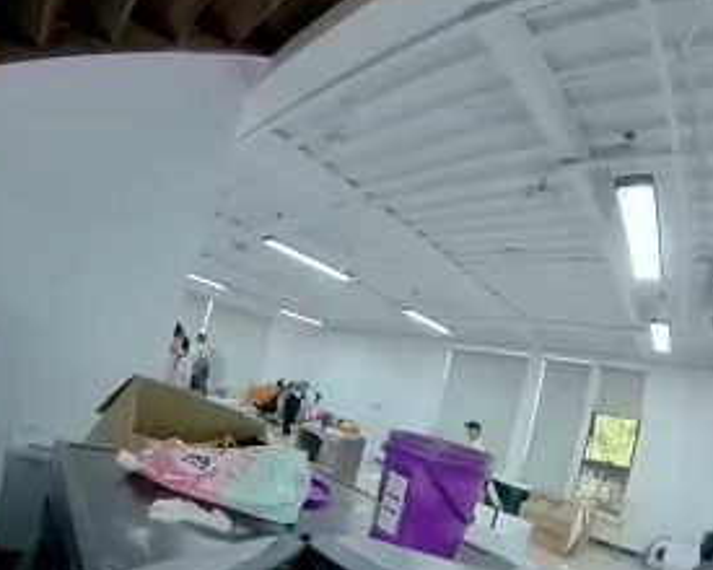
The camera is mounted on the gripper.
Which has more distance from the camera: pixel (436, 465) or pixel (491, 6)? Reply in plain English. Looking at pixel (491, 6) and pixel (436, 465), the one further back is pixel (491, 6).
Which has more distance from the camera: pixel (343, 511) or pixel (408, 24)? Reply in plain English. Looking at pixel (408, 24) and pixel (343, 511), the one further back is pixel (408, 24).
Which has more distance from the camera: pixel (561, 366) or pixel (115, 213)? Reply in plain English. Looking at pixel (115, 213) and pixel (561, 366), the one further back is pixel (561, 366).
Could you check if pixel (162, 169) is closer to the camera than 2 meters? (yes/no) Yes
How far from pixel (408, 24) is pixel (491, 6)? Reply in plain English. Pixel (491, 6) and pixel (408, 24) are 0.31 meters apart.
